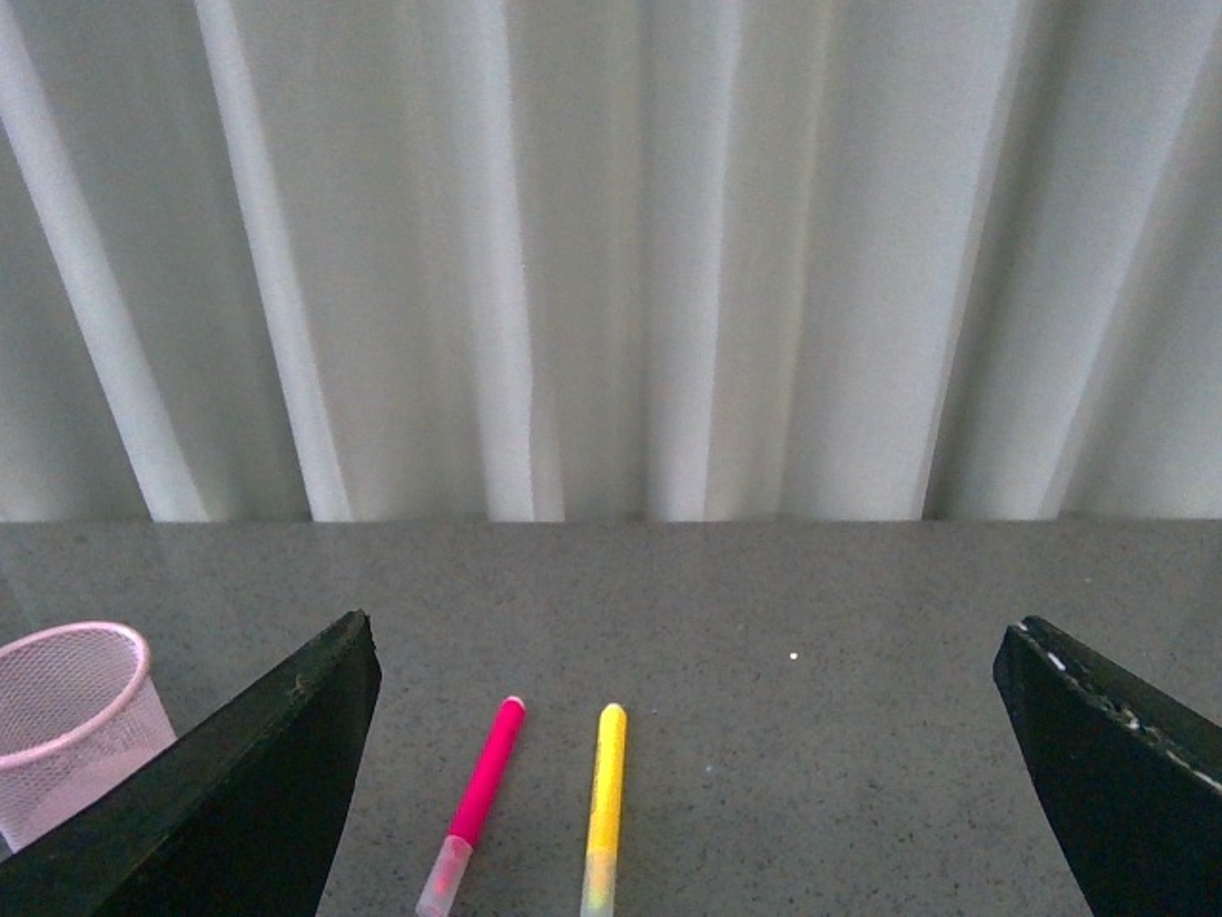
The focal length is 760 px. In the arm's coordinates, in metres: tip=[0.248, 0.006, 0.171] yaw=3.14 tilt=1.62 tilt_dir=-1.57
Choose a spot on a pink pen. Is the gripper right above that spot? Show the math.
Pink pen: at (447, 883)
Where the gripper would land: below the image
Gap right in the image ≈ -0.093 m
Gap up in the image ≈ 0.149 m
Image right, in the arm's axes = (cos(yaw), sin(yaw)) = (cos(3.14), sin(3.14)) = (-1.000, 0.002)
Image up, in the arm's axes = (-sin(yaw), cos(yaw)) = (-0.002, -1.000)
Move = gap right × image right + gap up × image up = -0.093 × (-1.000, 0.002) + 0.149 × (-0.002, -1.000) = (0.093, -0.149) m
Target = tip + move = (0.248, 0.006) + (0.093, -0.149) = (0.341, -0.143) m
Length of the move = √(0.093² + (-0.149)²) = 0.176 m
Lined up (within 0.02 m)? 0.176 ≥ 0.02, so no
